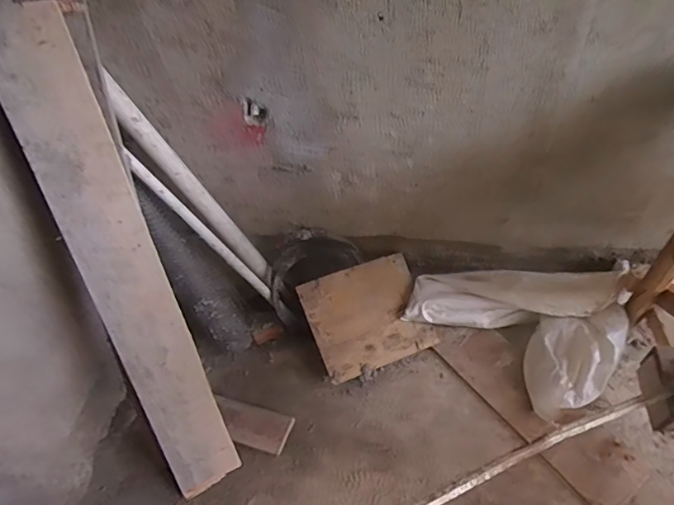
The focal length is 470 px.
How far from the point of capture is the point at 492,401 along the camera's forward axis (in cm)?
139.0

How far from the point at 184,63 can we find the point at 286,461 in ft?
3.568

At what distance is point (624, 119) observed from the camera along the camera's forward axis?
1.074 metres

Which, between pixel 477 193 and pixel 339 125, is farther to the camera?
pixel 477 193

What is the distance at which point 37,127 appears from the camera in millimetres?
982

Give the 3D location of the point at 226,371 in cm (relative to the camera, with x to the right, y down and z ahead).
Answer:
(-35.0, 38.5, 156.1)

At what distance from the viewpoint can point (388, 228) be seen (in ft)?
4.968

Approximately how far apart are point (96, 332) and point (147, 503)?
497mm

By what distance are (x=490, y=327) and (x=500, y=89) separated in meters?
0.786

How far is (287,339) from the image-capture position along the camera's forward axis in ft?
5.174

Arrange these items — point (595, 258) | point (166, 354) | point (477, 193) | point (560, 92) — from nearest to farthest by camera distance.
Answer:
1. point (560, 92)
2. point (166, 354)
3. point (477, 193)
4. point (595, 258)

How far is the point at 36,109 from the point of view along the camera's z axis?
968 mm

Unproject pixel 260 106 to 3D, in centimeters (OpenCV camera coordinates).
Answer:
(-18.8, -36.5, 119.8)

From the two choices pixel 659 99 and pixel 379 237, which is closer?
pixel 659 99

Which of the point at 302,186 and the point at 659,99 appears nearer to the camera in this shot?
the point at 659,99

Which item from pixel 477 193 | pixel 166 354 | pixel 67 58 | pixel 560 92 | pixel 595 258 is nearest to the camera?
pixel 67 58

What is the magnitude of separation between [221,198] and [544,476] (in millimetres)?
1226

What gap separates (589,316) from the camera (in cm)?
140.3

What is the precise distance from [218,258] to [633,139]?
1.229m

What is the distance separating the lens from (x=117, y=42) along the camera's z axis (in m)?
1.114

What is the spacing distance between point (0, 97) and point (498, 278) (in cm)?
135.6

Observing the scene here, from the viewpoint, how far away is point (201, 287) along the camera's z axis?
57.44 inches

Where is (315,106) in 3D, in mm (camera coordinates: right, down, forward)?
(-52, -363, 1178)
